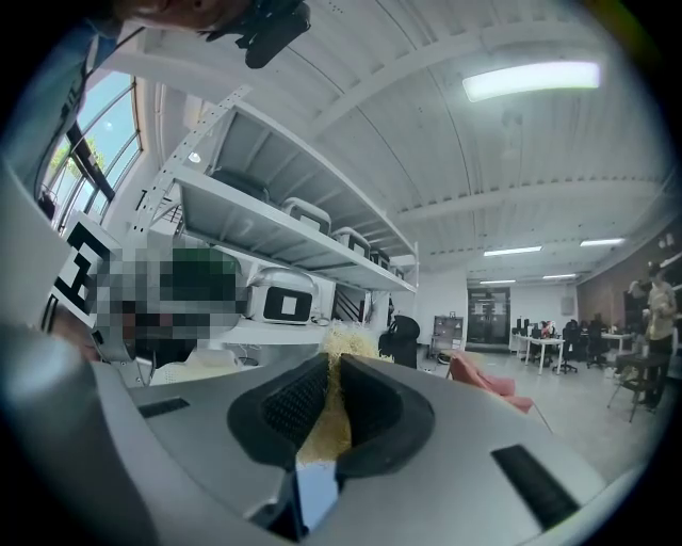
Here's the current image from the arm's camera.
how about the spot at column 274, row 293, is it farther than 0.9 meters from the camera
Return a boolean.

False

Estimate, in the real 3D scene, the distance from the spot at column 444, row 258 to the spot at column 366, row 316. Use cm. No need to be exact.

337

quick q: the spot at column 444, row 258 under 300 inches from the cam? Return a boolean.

True

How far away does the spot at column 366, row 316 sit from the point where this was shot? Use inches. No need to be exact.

77

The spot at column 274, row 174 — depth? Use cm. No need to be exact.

85

